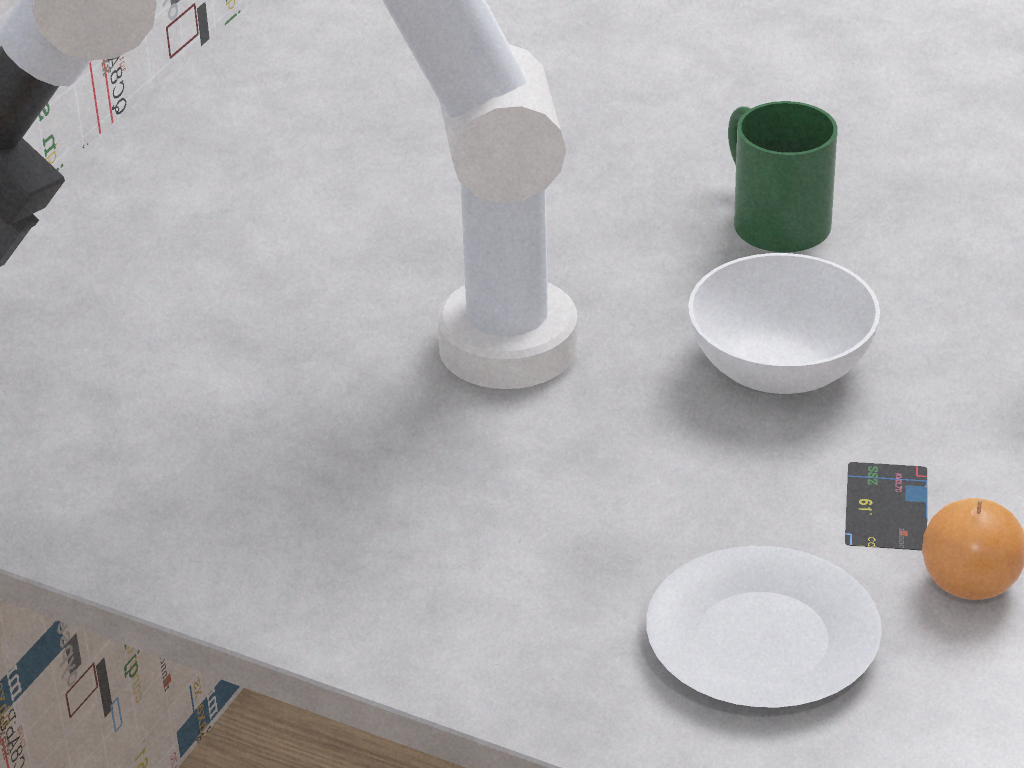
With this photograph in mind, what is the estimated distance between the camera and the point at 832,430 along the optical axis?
1803 mm

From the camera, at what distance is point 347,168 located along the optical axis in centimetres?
208.0

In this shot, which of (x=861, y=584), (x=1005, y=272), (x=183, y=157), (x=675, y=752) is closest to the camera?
(x=675, y=752)

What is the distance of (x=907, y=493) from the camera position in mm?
1747

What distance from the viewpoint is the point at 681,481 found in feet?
5.79

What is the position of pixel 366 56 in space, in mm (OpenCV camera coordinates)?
(-125, -281, 2217)

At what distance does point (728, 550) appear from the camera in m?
1.69

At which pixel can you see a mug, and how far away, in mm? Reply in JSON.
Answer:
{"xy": [783, 174], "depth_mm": 1930}

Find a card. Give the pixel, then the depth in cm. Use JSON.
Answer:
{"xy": [886, 506], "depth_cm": 173.7}

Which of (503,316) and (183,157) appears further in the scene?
(183,157)

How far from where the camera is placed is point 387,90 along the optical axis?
2173mm

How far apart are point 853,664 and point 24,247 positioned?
767mm

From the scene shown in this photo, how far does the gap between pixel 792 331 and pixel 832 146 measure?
153 millimetres

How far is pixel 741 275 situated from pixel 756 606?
0.32 metres

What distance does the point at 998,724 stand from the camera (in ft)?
5.17

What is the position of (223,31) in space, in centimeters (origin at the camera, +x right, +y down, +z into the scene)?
(-25.2, -30.8, 225.7)

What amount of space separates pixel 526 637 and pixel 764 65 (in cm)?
72.4

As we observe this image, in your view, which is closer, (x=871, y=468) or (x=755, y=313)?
(x=871, y=468)

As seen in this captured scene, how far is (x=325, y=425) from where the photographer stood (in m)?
1.82
